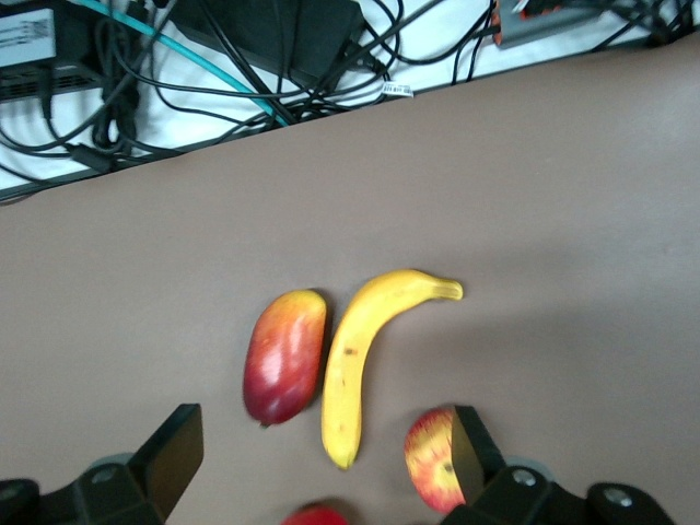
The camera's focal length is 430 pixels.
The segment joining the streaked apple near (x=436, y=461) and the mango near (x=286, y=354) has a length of 143 millimetres.
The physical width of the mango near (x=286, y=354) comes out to 63 millimetres.
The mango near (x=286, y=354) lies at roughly 350 millimetres from the camera.
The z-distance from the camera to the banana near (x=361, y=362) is 359 millimetres.
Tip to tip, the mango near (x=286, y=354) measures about 114 millimetres.
